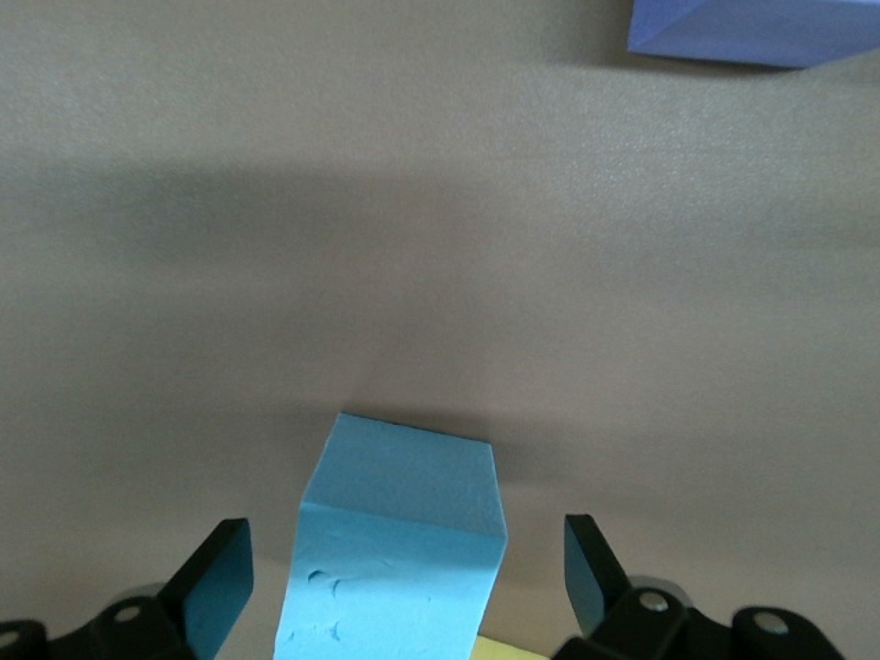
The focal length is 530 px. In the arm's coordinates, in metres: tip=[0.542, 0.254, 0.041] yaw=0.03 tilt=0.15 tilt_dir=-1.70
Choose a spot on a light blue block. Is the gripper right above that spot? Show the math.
Light blue block: pixel (402, 532)
Going straight down, the gripper lands at: (408, 525)
Offset right in the picture ≈ 0.000 m
Offset up in the picture ≈ 0.006 m
Picture right, in the arm's axes = (cos(yaw), sin(yaw)) = (cos(0.03), sin(0.03)) = (1.000, 0.030)
Picture up, in the arm's axes = (-sin(yaw), cos(yaw)) = (-0.030, 1.000)
Move = offset right × picture right + offset up × picture up = 0.000 × (1.000, 0.030) + 0.006 × (-0.030, 1.000) = (0.000, 0.006) m
Target = tip + move = (0.542, 0.254) + (0.000, 0.006) = (0.542, 0.260) m
Distance to move = √(0.000² + 0.006²) = 0.006 m
Lined up (within 0.02 m)? 0.006 < 0.02, so yes
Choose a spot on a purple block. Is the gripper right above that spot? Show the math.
Purple block: pixel (777, 33)
Going straight down, the gripper lands at: (408, 525)
Offset right in the picture ≈ 0.098 m
Offset up in the picture ≈ 0.137 m
Picture right, in the arm's axes = (cos(yaw), sin(yaw)) = (cos(0.03), sin(0.03)) = (1.000, 0.030)
Picture up, in the arm's axes = (-sin(yaw), cos(yaw)) = (-0.030, 1.000)
Move = offset right × picture right + offset up × picture up = 0.098 × (1.000, 0.030) + 0.137 × (-0.030, 1.000) = (0.094, 0.140) m
Target = tip + move = (0.542, 0.254) + (0.094, 0.140) = (0.636, 0.394) m
Distance to move = √(0.094² + 0.140²) = 0.169 m
Lined up (within 0.02 m)? 0.169 ≥ 0.02, so no
